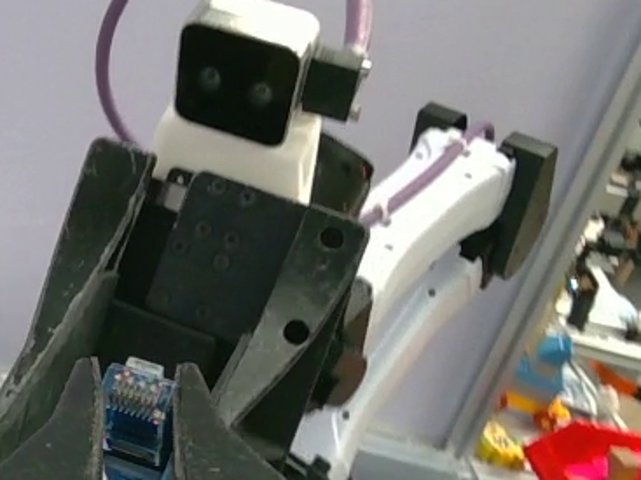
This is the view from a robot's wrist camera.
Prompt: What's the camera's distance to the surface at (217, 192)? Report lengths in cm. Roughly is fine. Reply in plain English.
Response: From the viewpoint of this photo, the surface at (217, 192) is 25 cm away.

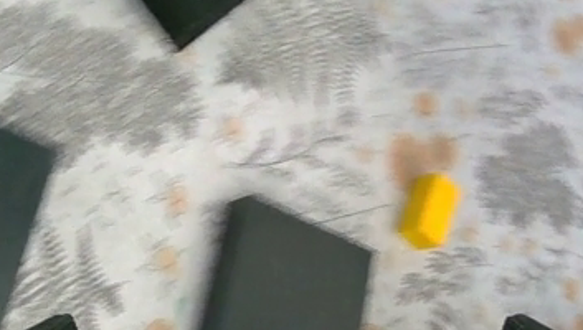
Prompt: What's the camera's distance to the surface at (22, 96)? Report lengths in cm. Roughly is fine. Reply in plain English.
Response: From the viewpoint of this photo, the surface at (22, 96) is 37 cm away.

